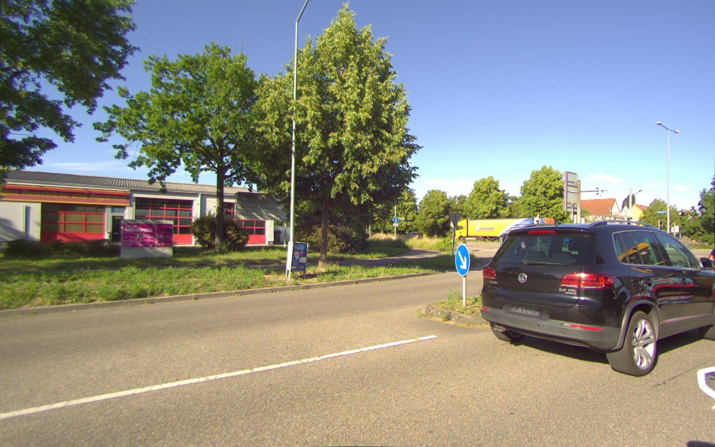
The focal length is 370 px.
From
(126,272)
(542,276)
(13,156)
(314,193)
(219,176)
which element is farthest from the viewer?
(219,176)

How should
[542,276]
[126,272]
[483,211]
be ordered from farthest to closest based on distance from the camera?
[483,211], [126,272], [542,276]

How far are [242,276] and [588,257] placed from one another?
362 inches

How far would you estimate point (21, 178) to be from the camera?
77.1 feet

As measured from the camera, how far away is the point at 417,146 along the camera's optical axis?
13450 millimetres

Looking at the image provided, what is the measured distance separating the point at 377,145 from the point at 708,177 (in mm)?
80634

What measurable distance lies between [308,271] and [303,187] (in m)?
2.98

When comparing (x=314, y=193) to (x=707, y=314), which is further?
(x=314, y=193)

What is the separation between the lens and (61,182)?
81.0 feet

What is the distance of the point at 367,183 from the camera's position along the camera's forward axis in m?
12.7

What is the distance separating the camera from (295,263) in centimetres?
1171

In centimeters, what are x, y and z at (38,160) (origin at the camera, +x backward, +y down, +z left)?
(-1561, -268, 1371)

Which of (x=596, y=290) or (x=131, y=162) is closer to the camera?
(x=596, y=290)

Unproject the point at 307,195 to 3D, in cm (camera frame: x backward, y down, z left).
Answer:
(-1332, -109, 191)

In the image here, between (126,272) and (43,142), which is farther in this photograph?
(43,142)

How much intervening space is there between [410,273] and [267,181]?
21.2ft

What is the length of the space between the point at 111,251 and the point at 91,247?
2.65ft

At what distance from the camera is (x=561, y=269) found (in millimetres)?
4011

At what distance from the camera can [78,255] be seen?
1579 cm

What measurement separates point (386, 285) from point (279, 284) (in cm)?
313

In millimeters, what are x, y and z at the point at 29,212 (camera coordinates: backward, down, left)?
(-23805, -834, 21472)

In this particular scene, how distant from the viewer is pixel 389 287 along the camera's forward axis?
419 inches

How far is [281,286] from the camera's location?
10.6 m
